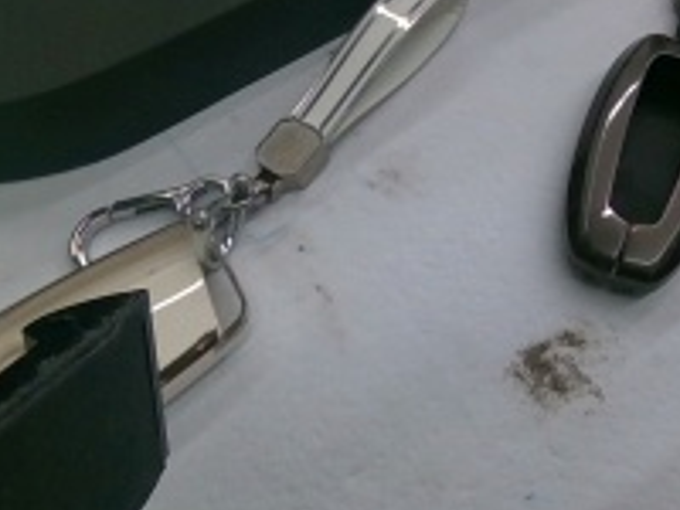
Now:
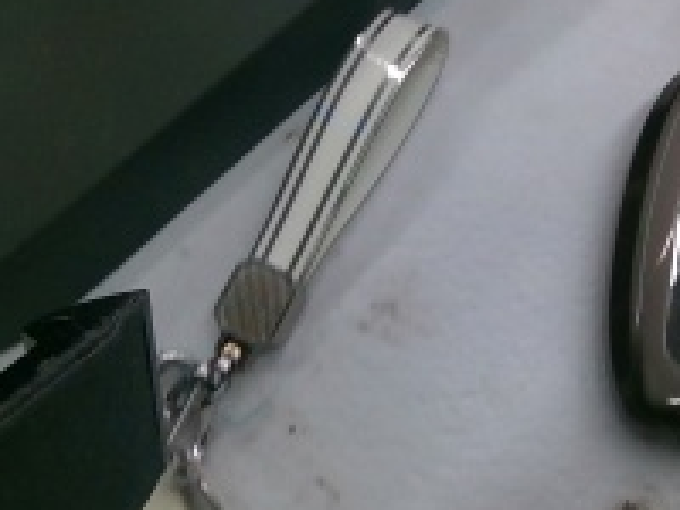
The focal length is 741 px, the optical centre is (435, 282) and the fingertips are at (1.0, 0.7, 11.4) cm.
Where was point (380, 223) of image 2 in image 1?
[395, 117]
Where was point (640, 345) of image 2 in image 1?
[588, 212]
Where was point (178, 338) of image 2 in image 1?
[220, 170]
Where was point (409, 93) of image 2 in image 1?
[431, 28]
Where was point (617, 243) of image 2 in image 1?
[578, 149]
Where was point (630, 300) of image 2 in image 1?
[584, 182]
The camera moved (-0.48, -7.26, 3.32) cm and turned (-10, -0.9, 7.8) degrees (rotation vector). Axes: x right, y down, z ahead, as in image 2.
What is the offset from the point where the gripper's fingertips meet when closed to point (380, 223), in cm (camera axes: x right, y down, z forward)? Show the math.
Match in image 1: (395, 117)
Lens distortion: small
Corrected for the turn = (395, 117) rotated by (10, 0.9, -7.8) degrees = (372, -18)
Disparity in y = -18 - 223 = -241 px
Pixels from centre = -18 - 282 = -300 px
Depth = (focal length * move down - pixels from centre * move ahead) / disparity = (741 * (-7.26) - (-300) * 3.32) / (-241) = (-5379.66 - (-996)) / (-241) = -4383.66 / (-241) = 18.2 cm
Right of the camera = (x - centre x) * depth / focal length = (380 - 435) * 18.2 / 741 = -1.4 cm
Down from the camera = (y - centre y) * depth / focal length = (223 - 282) * 18.2 / 741 = -1.4 cm
From the fingertips = (right, down, depth) - fingertips = (-1.4, -1.4, 18.2) - (1.0, 0.7, 11.4) = (-2.4, -2.1, 6.8) cm
Between the fingers? no
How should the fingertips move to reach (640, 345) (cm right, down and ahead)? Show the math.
Match in image 1: (588, 212)
Lens distortion: small
Corrected for the turn = (588, 212) rotated by (10, 0.9, -7.8) degrees = (585, 56)
Disparity in y = 56 - 345 = -289 px
Pixels from centre = 56 - 282 = -226 px
Depth = (focal length * move down - pixels from centre * move ahead) / disparity = (741 * (-7.26) - (-226) * 3.32) / (-289) = (-5379.66 - (-750.32)) / (-289) = -4629.34 / (-289) = 16.0 cm
Right of the camera = (x - centre x) * depth / focal length = (640 - 435) * 16.0 / 741 = 4.4 cm
Down from the camera = (y - centre y) * depth / focal length = (345 - 282) * 16.0 / 741 = 1.4 cm
From the fingertips = (right, down, depth) - fingertips = (4.4, 1.4, 16.0) - (1.0, 0.7, 11.4) = (3.4, 0.7, 4.6) cm
Between the fingers? no
